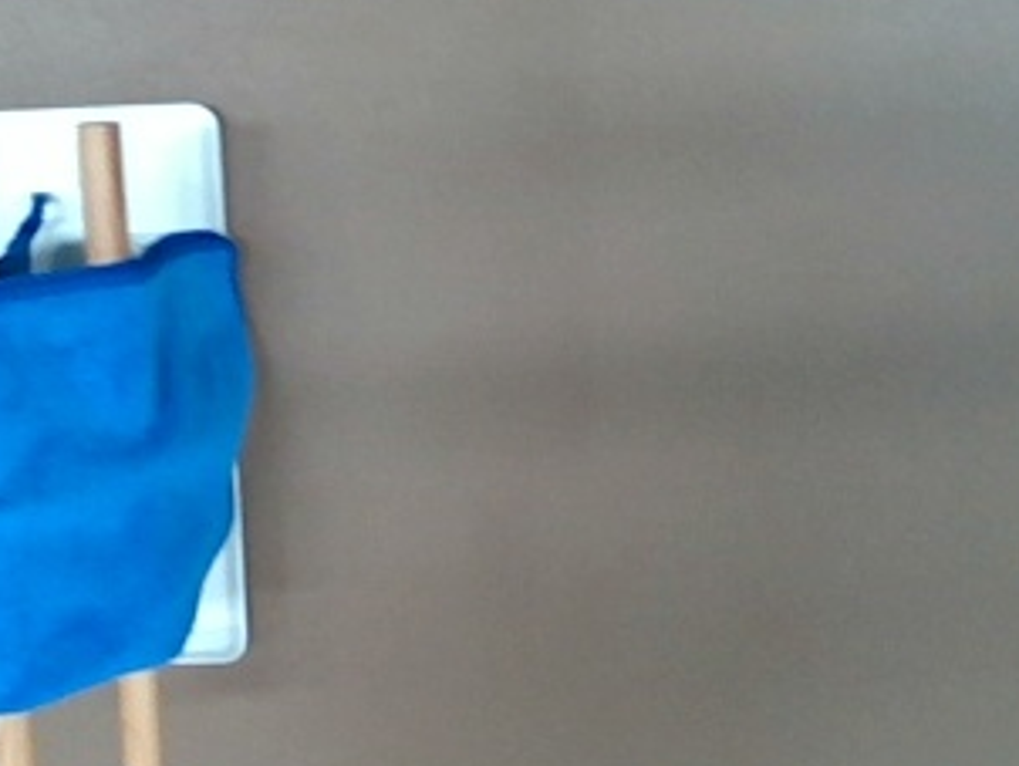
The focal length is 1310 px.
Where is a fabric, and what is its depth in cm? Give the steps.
Pixel: (92, 389)
Edges: (71, 271), (132, 668)
Size in the image = √((132 − 71)² + (668 − 271)²) = 402 px
Real size ≈ 14.4 cm
Distance = focal length × real size / size in the image = 1310 × 14.4 / 402 = 46.9 cm
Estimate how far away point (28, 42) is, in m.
0.527
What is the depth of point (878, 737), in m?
0.589
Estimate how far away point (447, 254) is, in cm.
54.4
